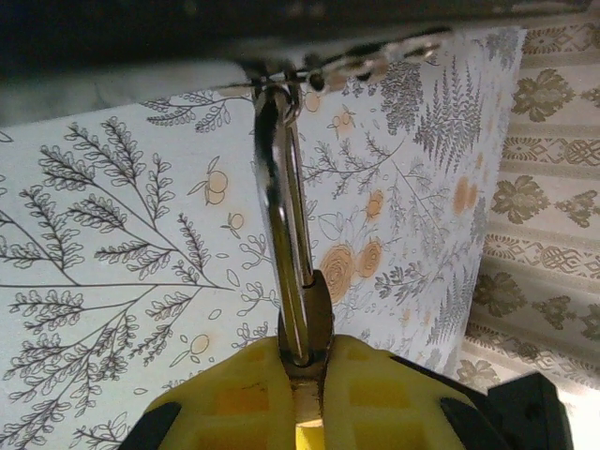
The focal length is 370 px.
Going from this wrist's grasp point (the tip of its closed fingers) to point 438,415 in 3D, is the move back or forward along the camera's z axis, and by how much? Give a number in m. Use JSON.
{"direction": "back", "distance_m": 0.035}

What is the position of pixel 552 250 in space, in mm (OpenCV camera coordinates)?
(337, 34, 489)

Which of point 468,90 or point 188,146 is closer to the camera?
point 188,146

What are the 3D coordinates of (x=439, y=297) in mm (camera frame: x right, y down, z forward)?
(146, 77, 391)

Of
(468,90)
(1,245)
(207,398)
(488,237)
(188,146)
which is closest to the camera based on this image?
(207,398)

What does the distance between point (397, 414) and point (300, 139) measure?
0.460 ft

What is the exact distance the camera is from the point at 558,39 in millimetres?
475

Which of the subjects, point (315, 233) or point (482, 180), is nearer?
point (315, 233)

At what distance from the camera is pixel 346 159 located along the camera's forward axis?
0.211 meters

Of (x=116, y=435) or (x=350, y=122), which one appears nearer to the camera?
(x=116, y=435)

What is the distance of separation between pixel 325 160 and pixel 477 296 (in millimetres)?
462

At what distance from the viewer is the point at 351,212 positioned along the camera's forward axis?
0.225m

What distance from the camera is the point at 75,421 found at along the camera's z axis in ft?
0.401

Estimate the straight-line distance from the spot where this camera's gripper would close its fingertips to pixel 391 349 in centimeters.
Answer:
24.9

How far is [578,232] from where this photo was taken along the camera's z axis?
0.470 metres

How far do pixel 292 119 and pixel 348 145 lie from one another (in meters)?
0.156

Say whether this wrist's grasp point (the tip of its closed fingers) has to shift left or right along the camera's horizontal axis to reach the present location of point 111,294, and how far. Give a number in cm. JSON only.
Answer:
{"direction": "left", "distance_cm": 6.7}

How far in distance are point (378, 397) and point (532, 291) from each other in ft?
1.753

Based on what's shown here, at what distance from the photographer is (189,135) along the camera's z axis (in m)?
0.133

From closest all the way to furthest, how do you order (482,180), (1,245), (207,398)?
(207,398), (1,245), (482,180)

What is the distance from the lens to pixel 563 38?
471mm

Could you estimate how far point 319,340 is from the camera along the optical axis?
0.271 feet

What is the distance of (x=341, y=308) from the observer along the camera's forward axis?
241 mm

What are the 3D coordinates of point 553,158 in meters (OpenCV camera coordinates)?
(0.335, -0.089, 0.484)

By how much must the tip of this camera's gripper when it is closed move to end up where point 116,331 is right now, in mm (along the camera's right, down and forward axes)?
(-67, 3, 33)

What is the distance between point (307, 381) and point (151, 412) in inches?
1.25
